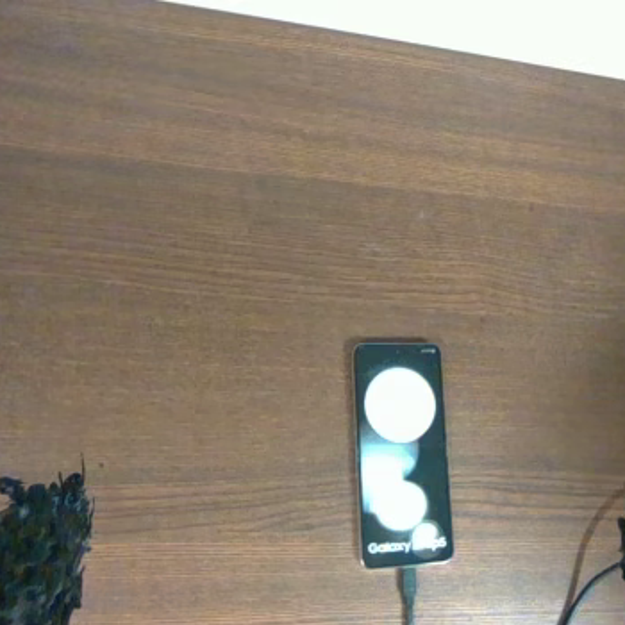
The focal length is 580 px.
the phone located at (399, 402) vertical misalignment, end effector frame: 18.1 centimeters down
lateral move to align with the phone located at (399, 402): 2.5 centimeters to the right
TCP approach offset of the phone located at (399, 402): 30.5 centimeters
